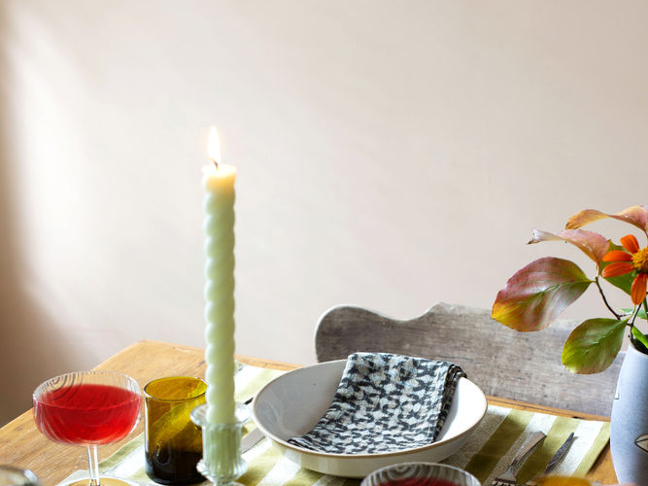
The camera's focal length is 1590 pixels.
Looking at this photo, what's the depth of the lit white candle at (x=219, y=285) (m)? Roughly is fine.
around 1.2 m
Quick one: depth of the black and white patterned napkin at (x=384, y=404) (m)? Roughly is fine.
around 1.6 m
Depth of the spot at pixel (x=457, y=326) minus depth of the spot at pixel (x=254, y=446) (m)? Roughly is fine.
around 0.3 m
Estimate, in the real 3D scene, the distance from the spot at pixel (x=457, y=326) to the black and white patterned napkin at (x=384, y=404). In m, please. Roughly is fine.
around 0.3 m
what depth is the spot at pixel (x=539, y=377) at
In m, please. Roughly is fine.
around 1.8 m
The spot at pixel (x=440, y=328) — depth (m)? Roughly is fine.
around 1.9 m
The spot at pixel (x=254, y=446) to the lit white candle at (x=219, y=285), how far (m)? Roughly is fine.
around 0.4 m
